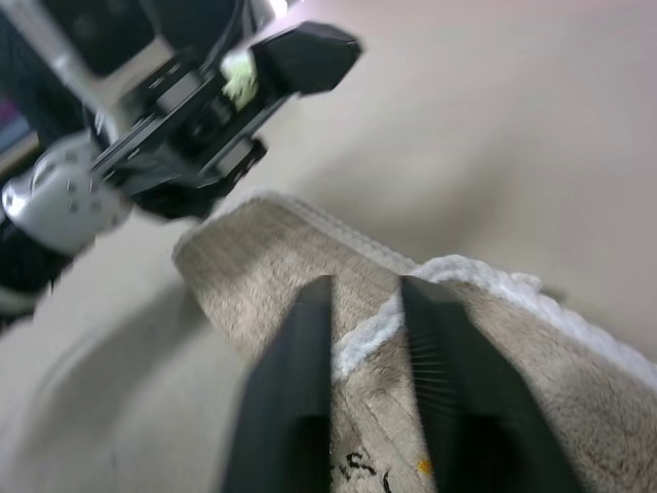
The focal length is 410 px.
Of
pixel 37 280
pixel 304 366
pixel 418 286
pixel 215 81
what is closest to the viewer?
pixel 304 366

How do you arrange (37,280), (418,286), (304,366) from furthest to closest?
1. (37,280)
2. (418,286)
3. (304,366)

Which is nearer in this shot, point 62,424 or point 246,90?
point 246,90

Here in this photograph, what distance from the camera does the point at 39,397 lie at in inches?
11.96

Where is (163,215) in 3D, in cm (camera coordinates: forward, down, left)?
(21.1, -1.6, 8.2)

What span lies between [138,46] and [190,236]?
16.9 centimetres

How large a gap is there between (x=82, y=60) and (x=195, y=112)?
0.162 ft

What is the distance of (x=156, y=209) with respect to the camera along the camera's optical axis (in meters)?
0.207

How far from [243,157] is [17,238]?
0.165 m

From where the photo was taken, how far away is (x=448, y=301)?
8.3 cm

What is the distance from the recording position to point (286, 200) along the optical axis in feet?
1.091

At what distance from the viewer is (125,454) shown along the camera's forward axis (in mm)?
239

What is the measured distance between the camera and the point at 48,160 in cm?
24.2

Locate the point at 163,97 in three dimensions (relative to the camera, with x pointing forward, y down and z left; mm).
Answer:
(173, -64, 68)

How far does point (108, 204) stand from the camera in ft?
0.848

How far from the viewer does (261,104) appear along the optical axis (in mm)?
200

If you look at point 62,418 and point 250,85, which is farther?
point 62,418

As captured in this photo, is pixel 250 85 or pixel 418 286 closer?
pixel 418 286

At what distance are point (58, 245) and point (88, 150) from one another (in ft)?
0.220

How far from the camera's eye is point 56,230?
0.254 m

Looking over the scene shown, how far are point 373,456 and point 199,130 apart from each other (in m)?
0.158

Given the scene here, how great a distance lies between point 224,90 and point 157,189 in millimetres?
56

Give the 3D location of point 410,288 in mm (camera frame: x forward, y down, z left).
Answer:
(92, 9, -20)
